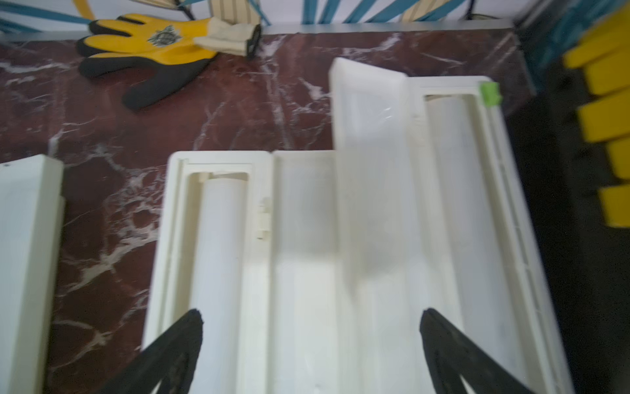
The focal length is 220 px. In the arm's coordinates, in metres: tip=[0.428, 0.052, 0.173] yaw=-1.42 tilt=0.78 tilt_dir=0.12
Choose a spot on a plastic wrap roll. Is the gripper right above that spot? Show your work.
Plastic wrap roll: pixel (215, 290)
Spot straight below the gripper: (307, 299)
Gap right in the picture: about -0.075 m
Gap up in the picture: about 0.003 m
Picture right, in the arm's axes = (cos(yaw), sin(yaw)) = (cos(-1.42), sin(-1.42)) = (0.150, -0.989)
Picture up, in the arm's axes = (-sin(yaw), cos(yaw)) = (0.989, 0.150)
Move = gap right * picture right + gap up * picture up = -0.075 * (0.150, -0.989) + 0.003 * (0.989, 0.150) = (-0.008, 0.075) m
Target = tip + move = (0.428, 0.052) + (-0.008, 0.075) = (0.420, 0.127) m
Length of the move = sqrt((-0.008)^2 + 0.075^2) = 0.075 m
Lined up (within 0.02 m)? 0.075 >= 0.02, so no
